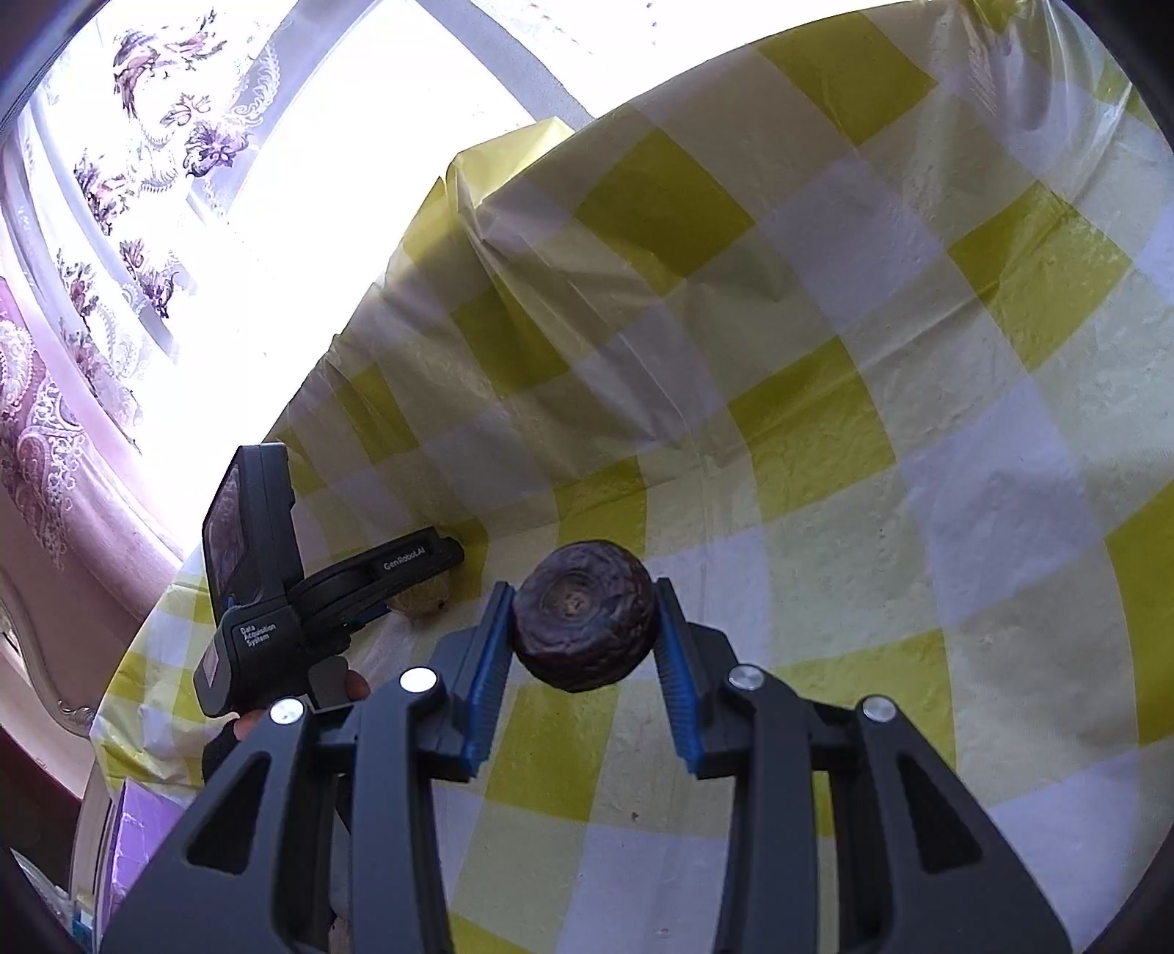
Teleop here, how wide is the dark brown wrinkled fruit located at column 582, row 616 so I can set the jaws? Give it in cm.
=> 3.8 cm
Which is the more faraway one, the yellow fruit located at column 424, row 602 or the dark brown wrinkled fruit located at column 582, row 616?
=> The farther one is the yellow fruit.
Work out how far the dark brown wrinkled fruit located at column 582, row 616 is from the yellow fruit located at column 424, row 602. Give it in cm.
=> That's roughly 21.0 cm.
